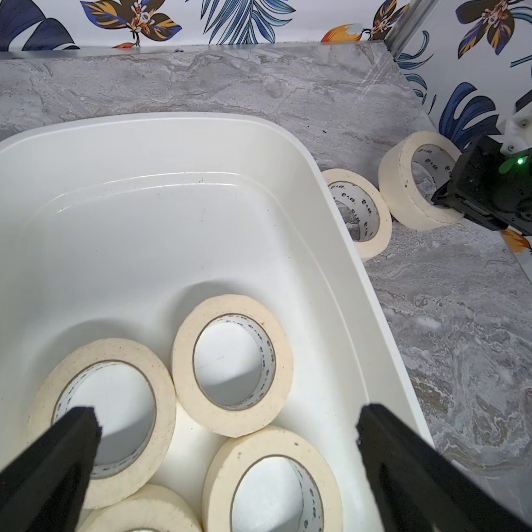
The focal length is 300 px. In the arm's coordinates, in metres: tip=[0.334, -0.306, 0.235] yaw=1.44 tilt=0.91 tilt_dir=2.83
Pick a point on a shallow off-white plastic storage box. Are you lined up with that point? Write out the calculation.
Shallow off-white plastic storage box: pixel (104, 229)
Going straight down, the gripper lands at: (180, 407)
Offset right in the image ~ -0.091 m
Offset up in the image ~ 0.167 m
Image right, in the arm's axes = (cos(yaw), sin(yaw)) = (cos(1.44), sin(1.44)) = (0.130, 0.991)
Image up, in the arm's axes = (-sin(yaw), cos(yaw)) = (-0.991, 0.130)
Move = offset right * image right + offset up * image up = -0.091 * (0.130, 0.991) + 0.167 * (-0.991, 0.130) = (-0.177, -0.068) m
New position = tip + move = (0.334, -0.306) + (-0.177, -0.068) = (0.157, -0.374) m
Distance to move = sqrt((-0.177)**2 + (-0.068)**2) = 0.190 m
Lined up (within 0.02 m)? 0.190 >= 0.02, so no
